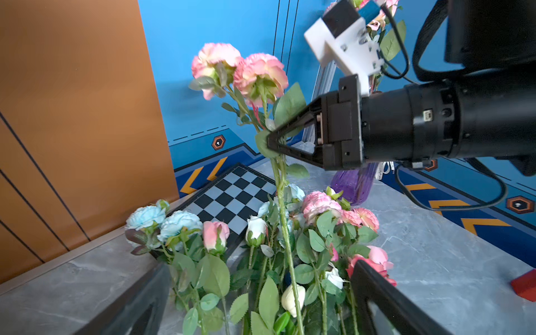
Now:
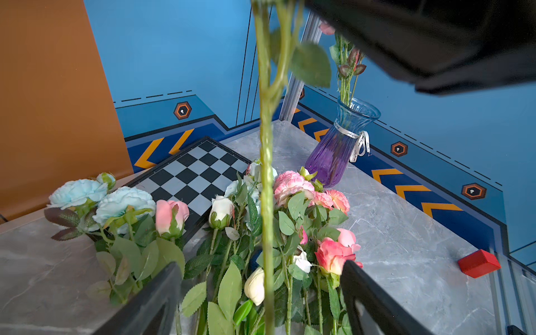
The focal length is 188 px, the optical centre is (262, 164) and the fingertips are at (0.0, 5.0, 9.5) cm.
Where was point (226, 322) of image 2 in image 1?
[267, 331]
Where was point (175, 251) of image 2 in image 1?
[221, 265]
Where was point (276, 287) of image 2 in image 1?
[311, 301]
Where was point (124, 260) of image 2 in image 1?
[184, 272]
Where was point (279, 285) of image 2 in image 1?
[314, 299]
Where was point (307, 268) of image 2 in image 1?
[340, 284]
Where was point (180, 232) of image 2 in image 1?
[223, 248]
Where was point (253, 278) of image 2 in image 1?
[288, 291]
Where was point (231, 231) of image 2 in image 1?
[265, 248]
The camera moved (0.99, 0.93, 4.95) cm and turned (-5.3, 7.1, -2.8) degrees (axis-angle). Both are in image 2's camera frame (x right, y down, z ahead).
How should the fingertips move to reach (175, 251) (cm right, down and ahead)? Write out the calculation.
In image 1: (221, 265)
Lens distortion: small
With the camera's turn undone = (221, 265) rotated by (5.3, -7.1, 2.8) degrees = (194, 244)
Shift in x = 194 - 175 = 19 px
Pixels from centre = 194 - 262 = -68 px
Depth = (focal length · move right - pixels from centre · move ahead) / shift = (188 · 0.99 - (-68) · 4.95) / 19 = (186.12 - (-336.6)) / 19 = 522.72 / 19 = 27.5 cm
Right of the camera ≈ -12.7 cm
Down from the camera ≈ 12.0 cm
From the fingertips = (right, down, depth) - fingertips = (-12.7, 12.0, 27.5) - (0.0, 5.0, 9.5) = (-12.7, 7.0, 18.0) cm
If I closed now, would that point be between the fingertips? no
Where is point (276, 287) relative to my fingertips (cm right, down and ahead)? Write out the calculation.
In image 1: (311, 301)
Lens distortion: small, but non-square pixels can throw off triangulation
Estimated depth ≈ 27.5 cm
Right of the camera ≈ 2.1 cm
Down from the camera ≈ 17.0 cm
From the fingertips = (right, down, depth) - fingertips = (2.1, 17.0, 27.5) - (0.0, 5.0, 9.5) = (2.1, 12.0, 18.0) cm
If I closed now, would that point be between the fingertips? no
